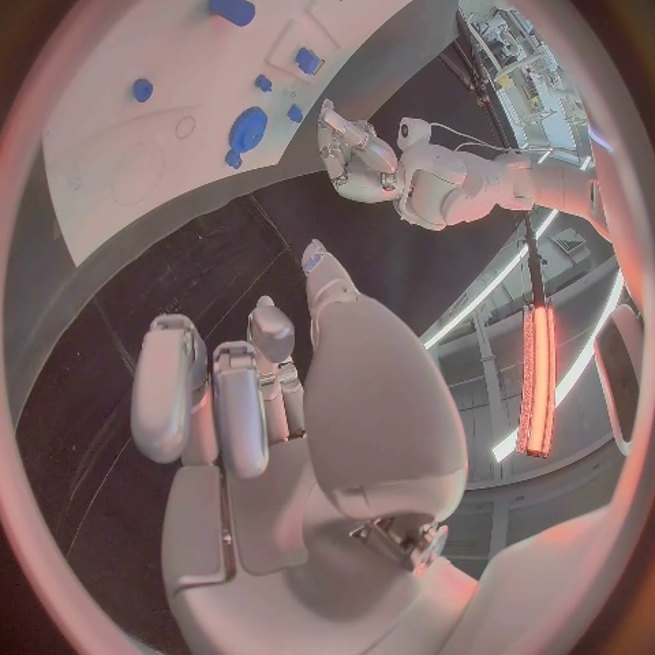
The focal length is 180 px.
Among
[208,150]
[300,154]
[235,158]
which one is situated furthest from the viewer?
[300,154]

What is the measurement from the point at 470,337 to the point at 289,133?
3.632 m

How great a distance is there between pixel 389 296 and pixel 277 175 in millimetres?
933

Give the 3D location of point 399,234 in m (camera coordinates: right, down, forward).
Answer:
(0.461, -0.440, 0.979)

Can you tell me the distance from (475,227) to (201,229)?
1527 mm

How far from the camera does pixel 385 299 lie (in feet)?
3.754

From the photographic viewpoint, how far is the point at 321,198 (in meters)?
0.927

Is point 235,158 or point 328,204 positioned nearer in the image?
point 235,158

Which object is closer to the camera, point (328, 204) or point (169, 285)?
point (169, 285)

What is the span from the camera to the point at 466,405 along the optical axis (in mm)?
2278

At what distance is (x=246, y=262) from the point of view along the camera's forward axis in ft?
2.566

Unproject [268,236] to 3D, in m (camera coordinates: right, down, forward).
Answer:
(-0.270, -0.369, 0.874)

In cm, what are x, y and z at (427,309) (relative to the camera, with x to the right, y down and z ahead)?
(73.8, -10.0, 114.8)

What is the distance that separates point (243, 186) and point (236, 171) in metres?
0.064

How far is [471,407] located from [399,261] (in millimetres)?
2541

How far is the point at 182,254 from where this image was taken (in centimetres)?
58.5

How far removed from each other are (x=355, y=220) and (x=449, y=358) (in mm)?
2960

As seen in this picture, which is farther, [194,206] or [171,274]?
[171,274]

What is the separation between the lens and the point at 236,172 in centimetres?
26.4

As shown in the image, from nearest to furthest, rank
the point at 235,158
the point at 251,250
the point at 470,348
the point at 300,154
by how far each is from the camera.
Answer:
the point at 235,158 < the point at 300,154 < the point at 251,250 < the point at 470,348

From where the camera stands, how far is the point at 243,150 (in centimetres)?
20.8

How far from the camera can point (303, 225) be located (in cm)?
98.6

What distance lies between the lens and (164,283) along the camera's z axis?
0.547 metres
